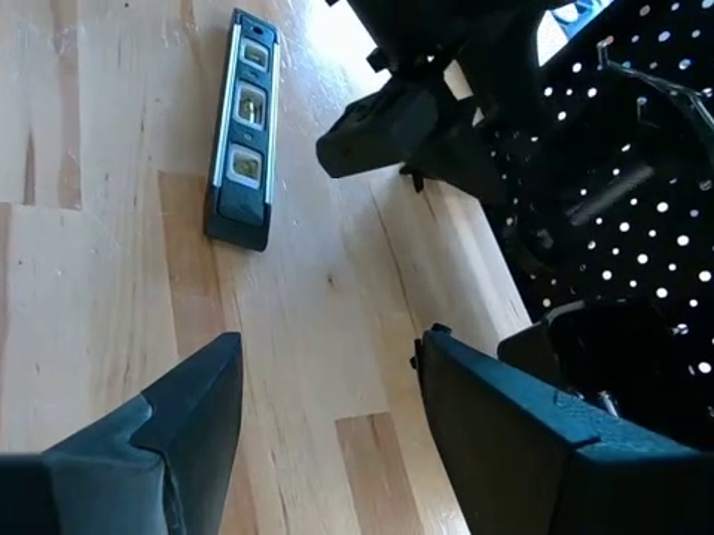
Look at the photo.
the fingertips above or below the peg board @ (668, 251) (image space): below
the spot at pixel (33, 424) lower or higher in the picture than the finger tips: lower
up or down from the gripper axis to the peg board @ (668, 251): down
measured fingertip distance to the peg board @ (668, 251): 31.2 cm
